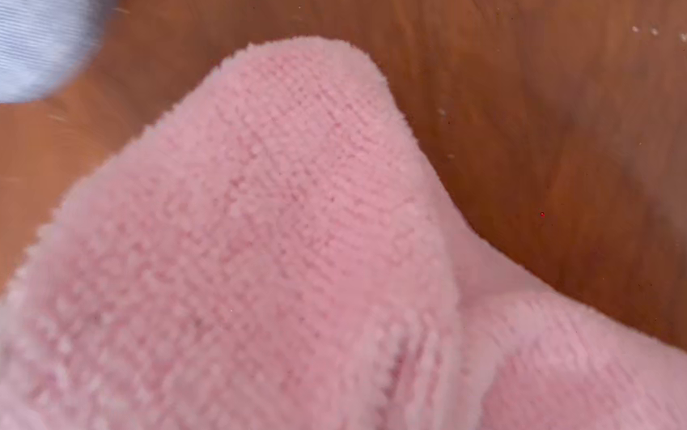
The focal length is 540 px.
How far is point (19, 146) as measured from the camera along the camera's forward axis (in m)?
0.187

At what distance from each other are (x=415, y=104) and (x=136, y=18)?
0.089 metres

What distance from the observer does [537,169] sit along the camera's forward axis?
157 mm

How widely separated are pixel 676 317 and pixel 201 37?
0.534ft

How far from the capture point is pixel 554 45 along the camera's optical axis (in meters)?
0.144

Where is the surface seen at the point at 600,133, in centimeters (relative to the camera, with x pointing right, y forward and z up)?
(7.2, 15.1, 2.2)

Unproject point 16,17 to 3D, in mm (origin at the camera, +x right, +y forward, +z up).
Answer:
(-83, 134, 47)

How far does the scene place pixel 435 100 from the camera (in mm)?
155

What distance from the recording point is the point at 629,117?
148 mm

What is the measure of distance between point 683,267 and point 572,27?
0.242 feet

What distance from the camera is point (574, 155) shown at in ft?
0.506

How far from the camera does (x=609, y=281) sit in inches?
6.56

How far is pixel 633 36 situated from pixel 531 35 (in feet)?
0.086

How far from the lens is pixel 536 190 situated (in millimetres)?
160

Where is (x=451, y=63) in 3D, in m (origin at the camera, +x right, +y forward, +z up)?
(0.030, 0.150, 0.040)

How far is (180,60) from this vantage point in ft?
0.539
